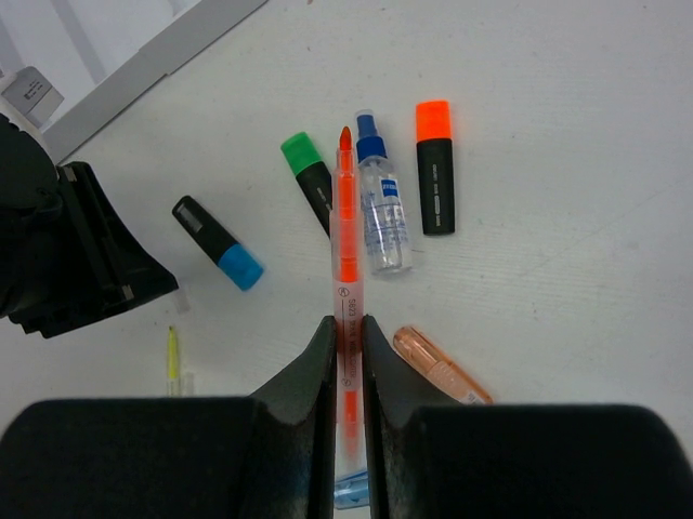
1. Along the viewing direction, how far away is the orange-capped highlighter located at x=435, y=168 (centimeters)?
It's 32.3 centimeters away.
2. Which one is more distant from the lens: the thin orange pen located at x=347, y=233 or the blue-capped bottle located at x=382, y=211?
That's the blue-capped bottle.
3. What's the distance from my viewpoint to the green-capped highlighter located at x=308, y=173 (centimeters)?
Approximately 34.7 centimeters.
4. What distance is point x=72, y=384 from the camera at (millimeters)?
Its depth is about 396 millimeters.
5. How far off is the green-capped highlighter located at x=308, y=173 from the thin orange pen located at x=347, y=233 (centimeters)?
Around 24.0 centimeters.
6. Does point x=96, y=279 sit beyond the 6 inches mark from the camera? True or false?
true
